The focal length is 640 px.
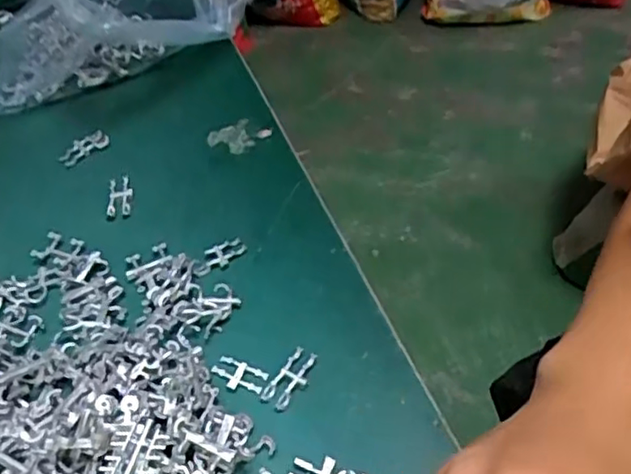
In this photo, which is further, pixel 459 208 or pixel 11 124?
pixel 459 208

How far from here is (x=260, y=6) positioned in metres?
1.77

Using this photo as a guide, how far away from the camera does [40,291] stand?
0.38 meters

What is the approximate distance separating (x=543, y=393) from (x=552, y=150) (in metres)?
1.28

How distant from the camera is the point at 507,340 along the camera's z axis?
1.10m

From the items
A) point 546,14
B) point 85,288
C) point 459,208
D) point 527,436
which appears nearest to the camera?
point 527,436

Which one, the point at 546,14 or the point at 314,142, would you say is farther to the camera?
the point at 546,14

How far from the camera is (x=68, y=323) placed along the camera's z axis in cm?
36.6

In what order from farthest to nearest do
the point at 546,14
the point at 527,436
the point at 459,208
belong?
the point at 546,14 > the point at 459,208 > the point at 527,436

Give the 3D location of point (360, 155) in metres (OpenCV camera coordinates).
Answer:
(0.102, -0.185, 1.435)

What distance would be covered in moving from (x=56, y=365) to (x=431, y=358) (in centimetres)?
84.3

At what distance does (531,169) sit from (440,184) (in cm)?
22.2

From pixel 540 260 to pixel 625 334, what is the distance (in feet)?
3.09

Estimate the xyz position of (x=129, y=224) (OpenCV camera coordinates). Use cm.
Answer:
(-12.2, -0.8, 41.6)

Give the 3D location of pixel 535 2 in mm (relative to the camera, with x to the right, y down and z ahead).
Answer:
(638, -682, 1840)

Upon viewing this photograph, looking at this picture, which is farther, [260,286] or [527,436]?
[260,286]

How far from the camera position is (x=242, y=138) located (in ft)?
1.51

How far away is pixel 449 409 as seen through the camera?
106.0cm

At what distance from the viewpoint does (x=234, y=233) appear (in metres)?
0.41

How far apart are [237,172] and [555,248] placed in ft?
3.14

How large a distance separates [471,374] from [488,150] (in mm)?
556

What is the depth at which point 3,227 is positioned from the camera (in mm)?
423

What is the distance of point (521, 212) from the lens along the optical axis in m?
1.48
